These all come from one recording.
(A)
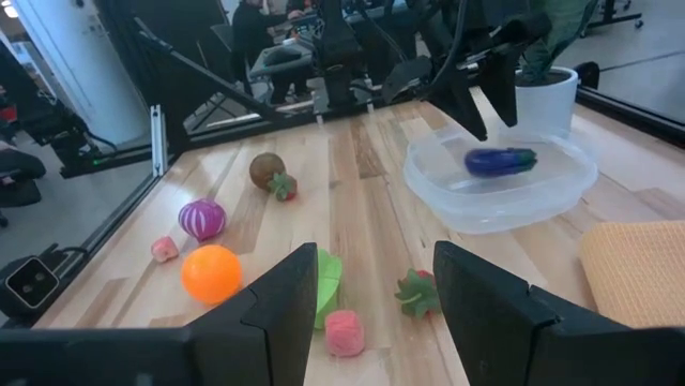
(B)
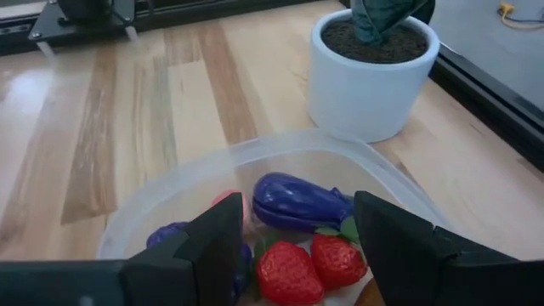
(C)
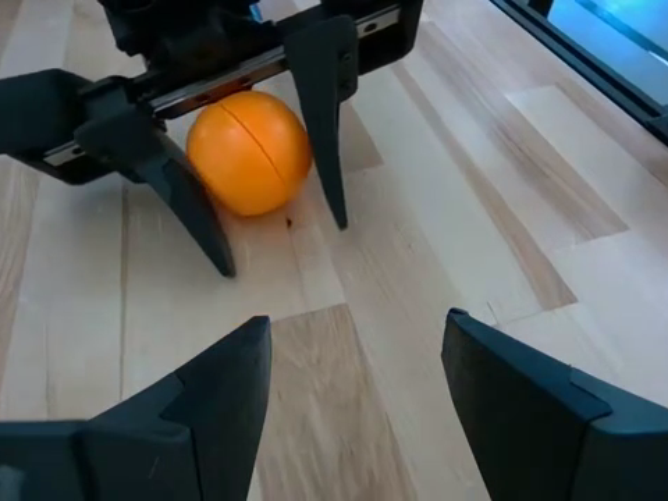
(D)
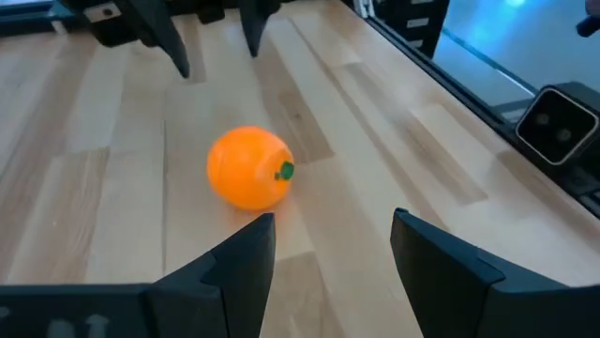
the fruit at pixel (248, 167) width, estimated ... 0.06 m.
